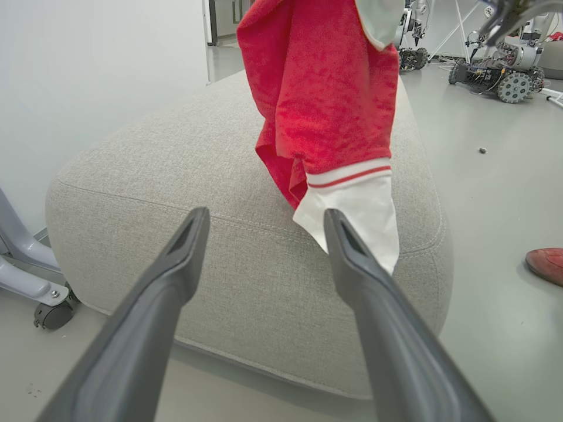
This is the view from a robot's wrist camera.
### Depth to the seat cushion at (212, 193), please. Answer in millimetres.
approx. 320 mm

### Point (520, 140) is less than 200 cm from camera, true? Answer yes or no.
yes

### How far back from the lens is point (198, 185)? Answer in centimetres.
approx. 32.7 cm

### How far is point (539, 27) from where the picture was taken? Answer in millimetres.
approx. 1610 mm

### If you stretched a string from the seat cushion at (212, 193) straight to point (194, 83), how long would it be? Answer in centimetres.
approx. 98.9 cm

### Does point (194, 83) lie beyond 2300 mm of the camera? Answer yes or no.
no

